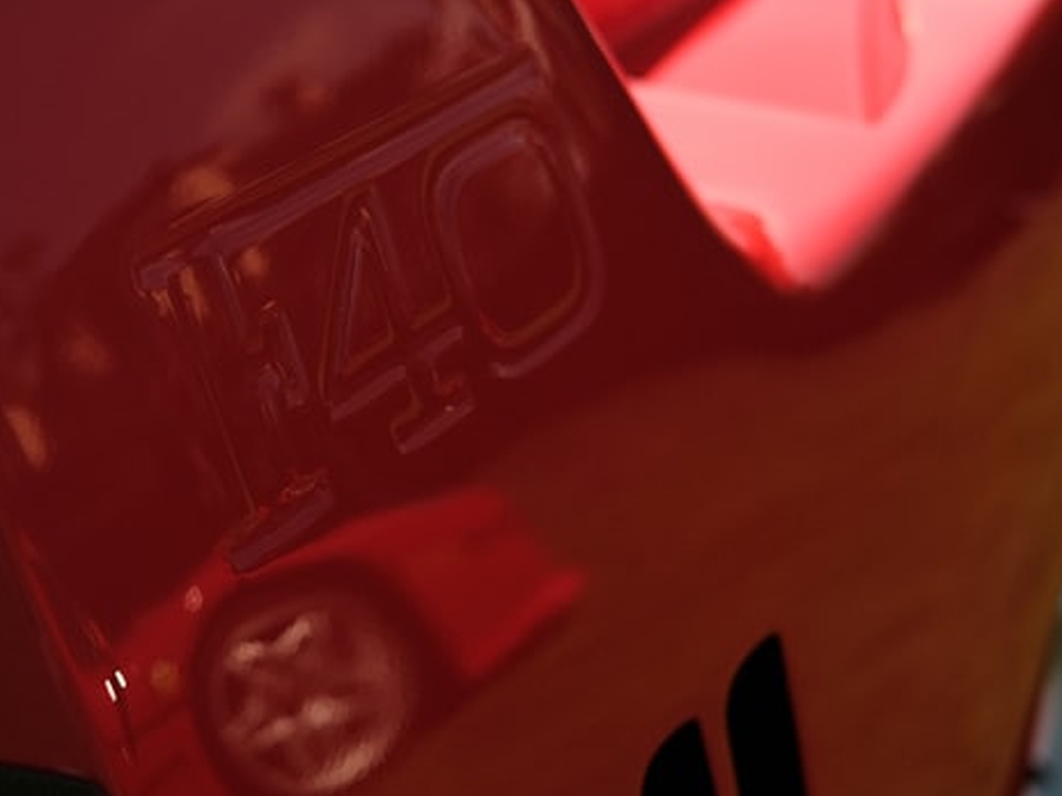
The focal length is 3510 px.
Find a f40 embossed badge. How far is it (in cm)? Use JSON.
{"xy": [379, 297], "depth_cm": 126.2}
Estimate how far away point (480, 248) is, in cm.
130.6
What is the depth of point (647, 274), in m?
1.39
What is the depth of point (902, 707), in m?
1.56
